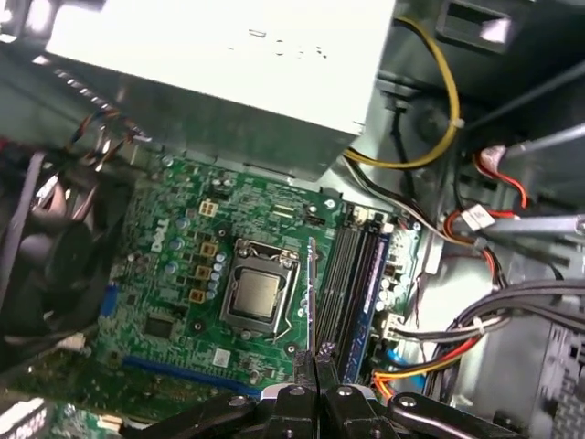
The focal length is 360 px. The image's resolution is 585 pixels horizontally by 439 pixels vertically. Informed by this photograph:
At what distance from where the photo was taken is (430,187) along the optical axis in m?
0.30

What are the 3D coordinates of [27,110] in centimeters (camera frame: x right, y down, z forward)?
(-12.4, -5.4, 16.9)

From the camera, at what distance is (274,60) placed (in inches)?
5.76

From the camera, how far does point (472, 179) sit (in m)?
0.30

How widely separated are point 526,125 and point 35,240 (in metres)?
0.28

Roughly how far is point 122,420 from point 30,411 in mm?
82

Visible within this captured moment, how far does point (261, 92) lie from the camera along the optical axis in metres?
0.15

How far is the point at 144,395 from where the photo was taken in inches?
9.18

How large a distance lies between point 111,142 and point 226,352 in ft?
0.57

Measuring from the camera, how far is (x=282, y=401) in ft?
0.32

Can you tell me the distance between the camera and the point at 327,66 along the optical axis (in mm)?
147

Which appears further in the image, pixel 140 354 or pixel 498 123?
pixel 140 354

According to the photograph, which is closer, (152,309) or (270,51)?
(270,51)

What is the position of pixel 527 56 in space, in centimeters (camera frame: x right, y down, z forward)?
(14.4, -10.2, 21.8)

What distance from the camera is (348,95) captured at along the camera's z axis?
0.15 metres

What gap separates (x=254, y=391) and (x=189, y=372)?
5.2cm

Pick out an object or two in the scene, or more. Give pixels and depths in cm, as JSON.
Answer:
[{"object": "CPU socket", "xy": [257, 293], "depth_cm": 27.9}, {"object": "grey power supply", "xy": [229, 64], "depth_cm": 14.5}, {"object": "fan", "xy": [55, 265], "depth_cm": 17.1}]

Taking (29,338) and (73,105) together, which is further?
(73,105)
